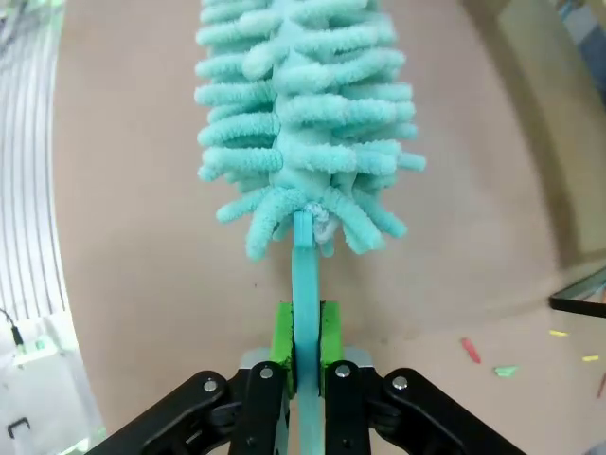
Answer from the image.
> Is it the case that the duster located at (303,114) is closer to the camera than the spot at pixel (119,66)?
Yes
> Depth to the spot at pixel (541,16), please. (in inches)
10.8 inches
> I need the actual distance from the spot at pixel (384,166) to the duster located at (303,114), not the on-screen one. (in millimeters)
28 millimeters
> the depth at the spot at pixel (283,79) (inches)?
3.6 inches
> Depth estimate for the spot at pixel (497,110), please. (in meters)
0.265 meters
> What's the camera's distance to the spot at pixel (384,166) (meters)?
0.097 meters
